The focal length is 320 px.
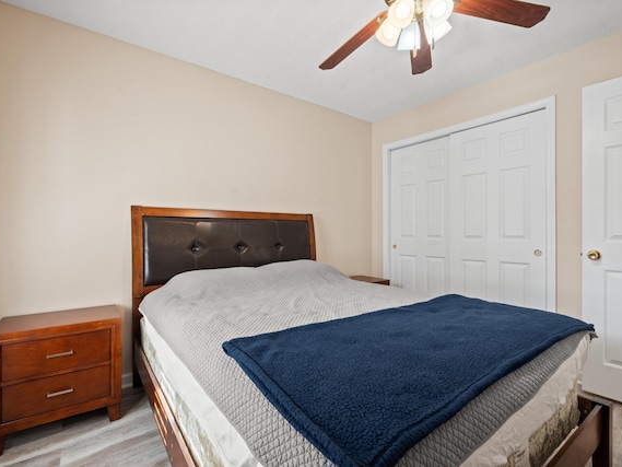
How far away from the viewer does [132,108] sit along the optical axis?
2209 millimetres

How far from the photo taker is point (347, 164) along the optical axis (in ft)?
11.5

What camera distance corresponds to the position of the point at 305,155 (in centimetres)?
317

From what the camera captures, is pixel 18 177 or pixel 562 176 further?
pixel 562 176

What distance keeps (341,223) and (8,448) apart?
287cm

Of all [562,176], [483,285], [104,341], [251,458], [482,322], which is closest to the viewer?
[251,458]

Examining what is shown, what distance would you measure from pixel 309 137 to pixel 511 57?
1.73m

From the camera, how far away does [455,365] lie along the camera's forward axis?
915 millimetres

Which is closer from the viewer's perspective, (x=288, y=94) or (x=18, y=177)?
(x=18, y=177)

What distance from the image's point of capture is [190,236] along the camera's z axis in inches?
92.2

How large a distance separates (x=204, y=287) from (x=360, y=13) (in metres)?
1.88

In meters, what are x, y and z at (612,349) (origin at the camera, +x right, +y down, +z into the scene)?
(1.97, 0.76, 2.14)

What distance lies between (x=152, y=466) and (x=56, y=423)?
2.47ft

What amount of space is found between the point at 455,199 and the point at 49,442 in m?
3.33

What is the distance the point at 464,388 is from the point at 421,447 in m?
0.23

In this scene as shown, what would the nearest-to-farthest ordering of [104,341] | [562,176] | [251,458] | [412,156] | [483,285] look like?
[251,458] < [104,341] < [562,176] < [483,285] < [412,156]

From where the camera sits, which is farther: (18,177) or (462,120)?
(462,120)

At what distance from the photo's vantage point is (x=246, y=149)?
2.76 m

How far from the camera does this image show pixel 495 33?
2129 mm

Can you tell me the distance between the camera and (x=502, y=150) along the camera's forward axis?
8.89ft

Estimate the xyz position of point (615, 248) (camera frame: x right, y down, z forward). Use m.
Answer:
(1.97, 0.10, 2.12)

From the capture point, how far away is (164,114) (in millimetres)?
2339

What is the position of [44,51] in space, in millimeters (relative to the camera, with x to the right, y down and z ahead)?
(-1614, -1098, 1913)
